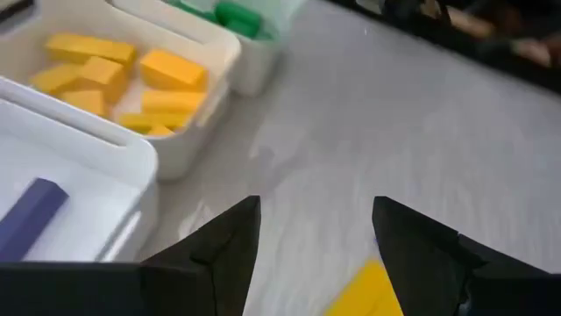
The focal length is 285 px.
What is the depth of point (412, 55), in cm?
46.5
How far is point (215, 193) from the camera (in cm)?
26.5
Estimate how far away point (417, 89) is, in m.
0.419
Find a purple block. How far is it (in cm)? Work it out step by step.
Location: (30, 215)
Edges: (10, 209), (41, 232)
Apparent span = sqrt((41 - 10)^2 + (232 - 209)^2) = 39 px
Physical span ≈ 2.6 cm
Depth = focal length * physical span / apparent span = 285 * 2.6 / 39 = 19.0 cm
